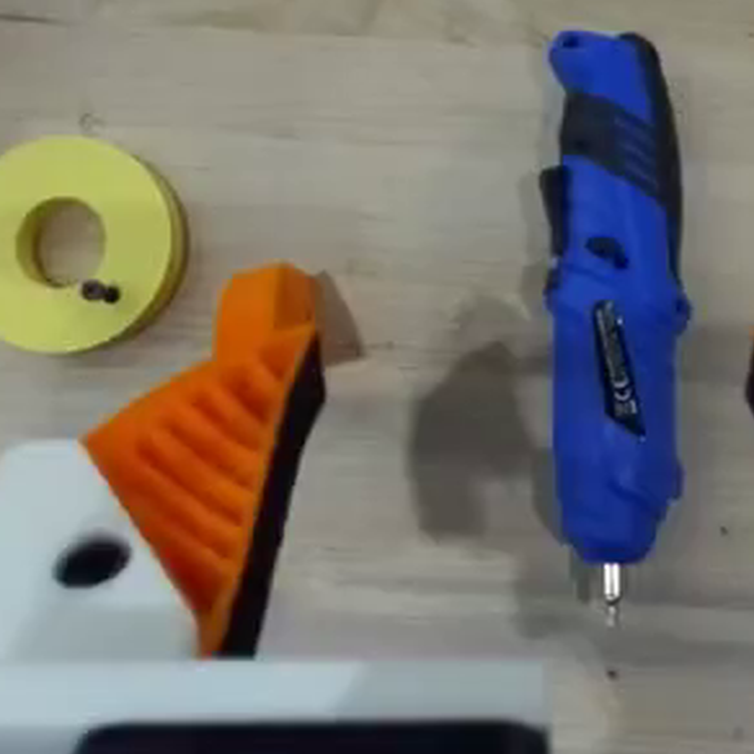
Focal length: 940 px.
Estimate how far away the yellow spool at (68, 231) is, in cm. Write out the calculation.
True span ≈ 8.7 cm
Opposite edges: (68, 138), (68, 352)
Span in the image = 352 - 138 = 214 px
Distance = focal length × true span / span in the image = 940 × 8.7 / 214 = 38.2 cm
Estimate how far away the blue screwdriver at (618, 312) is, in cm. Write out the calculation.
True span ≈ 20.0 cm
Opposite edges: (605, 38), (631, 564)
Span in the image = √((631 - 605)² + (564 - 38)²) = 527 px
Distance = focal length × true span / span in the image = 940 × 20.0 / 527 = 35.7 cm
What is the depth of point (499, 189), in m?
0.398
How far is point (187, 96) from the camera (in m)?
0.403
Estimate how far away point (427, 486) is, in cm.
38.5
